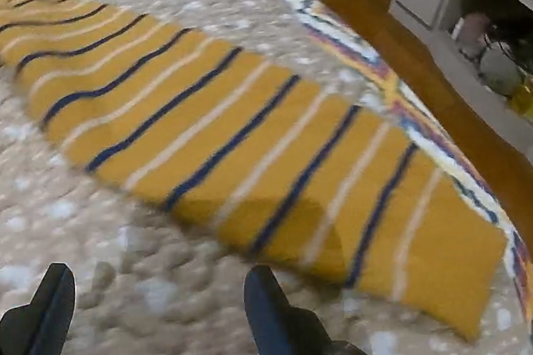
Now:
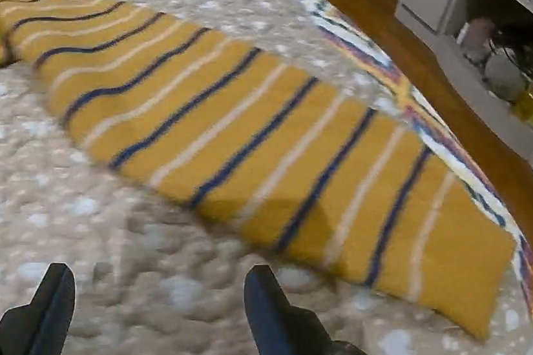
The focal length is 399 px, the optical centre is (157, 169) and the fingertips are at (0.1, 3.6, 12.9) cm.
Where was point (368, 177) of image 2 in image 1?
[352, 175]
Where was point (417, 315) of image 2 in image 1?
[403, 316]
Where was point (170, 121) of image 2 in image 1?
[149, 123]
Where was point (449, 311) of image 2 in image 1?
[437, 311]
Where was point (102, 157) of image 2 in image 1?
[80, 160]
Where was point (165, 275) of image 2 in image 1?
[140, 277]
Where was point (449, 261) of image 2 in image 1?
[437, 258]
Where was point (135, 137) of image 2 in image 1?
[113, 140]
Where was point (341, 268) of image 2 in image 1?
[321, 268]
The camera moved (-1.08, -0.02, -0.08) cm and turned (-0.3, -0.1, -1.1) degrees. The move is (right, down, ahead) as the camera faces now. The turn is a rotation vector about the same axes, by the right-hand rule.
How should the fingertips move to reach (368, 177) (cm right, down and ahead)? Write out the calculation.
Same point in image 1: (352, 175)
Lens distortion: too large to triangulate
Estimated depth: about 18.7 cm
Right of the camera: about 11.0 cm
Down from the camera: about 0.4 cm
Offset = (right, down, depth) - fingertips = (11.0, 0.4, 18.7) - (0.1, 3.6, 12.9) = (10.9, -3.2, 5.8) cm
If I closed now, would that point be between the fingertips? no
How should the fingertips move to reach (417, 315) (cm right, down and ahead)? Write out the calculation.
Same point in image 1: (403, 316)
Lens distortion: too large to triangulate
Estimated depth: about 15.1 cm
Right of the camera: about 12.4 cm
Down from the camera: about 7.0 cm
Offset = (right, down, depth) - fingertips = (12.4, 7.0, 15.1) - (0.1, 3.6, 12.9) = (12.3, 3.4, 2.2) cm
If I closed now, would that point be between the fingertips? no
